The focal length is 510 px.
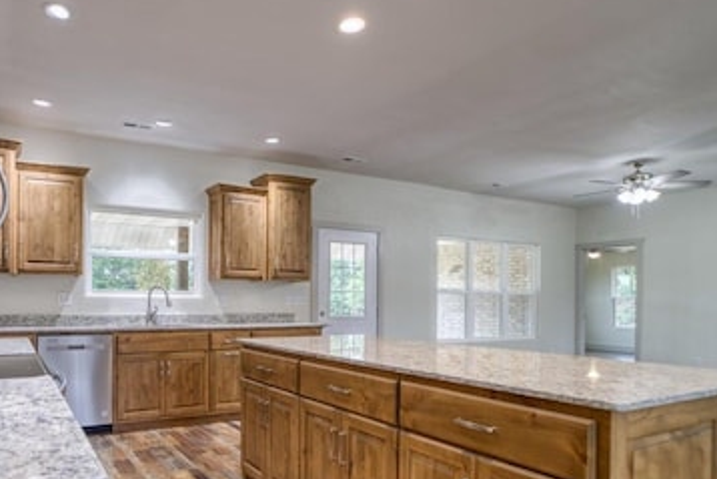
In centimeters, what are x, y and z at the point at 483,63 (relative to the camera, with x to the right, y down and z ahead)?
(71, -106, 356)

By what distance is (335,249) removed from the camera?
6154mm

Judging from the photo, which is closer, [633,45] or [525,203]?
[633,45]

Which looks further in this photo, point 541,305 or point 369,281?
point 541,305

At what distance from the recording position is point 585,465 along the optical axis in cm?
138

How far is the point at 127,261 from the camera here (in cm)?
463

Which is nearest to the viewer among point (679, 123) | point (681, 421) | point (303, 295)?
point (681, 421)

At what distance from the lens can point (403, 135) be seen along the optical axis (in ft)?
16.3

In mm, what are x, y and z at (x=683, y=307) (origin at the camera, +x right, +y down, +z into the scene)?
(4114, 979, 7713)

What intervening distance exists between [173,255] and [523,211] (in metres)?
5.45

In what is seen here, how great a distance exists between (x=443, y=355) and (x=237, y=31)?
207 cm

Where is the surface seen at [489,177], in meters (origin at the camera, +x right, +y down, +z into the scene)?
(1.46, -0.69, 6.76)

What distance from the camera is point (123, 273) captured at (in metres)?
4.59

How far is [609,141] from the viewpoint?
5.42m

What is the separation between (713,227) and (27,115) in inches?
315

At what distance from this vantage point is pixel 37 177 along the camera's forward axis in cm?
385

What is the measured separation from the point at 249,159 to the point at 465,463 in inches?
175

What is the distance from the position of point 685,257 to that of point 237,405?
634cm

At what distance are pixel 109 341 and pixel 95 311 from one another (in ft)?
2.33

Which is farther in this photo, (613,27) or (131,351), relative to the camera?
(131,351)

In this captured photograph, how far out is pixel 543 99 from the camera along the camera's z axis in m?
4.26

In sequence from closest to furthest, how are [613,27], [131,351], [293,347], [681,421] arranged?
[681,421] → [293,347] → [613,27] → [131,351]

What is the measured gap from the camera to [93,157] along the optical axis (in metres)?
4.50
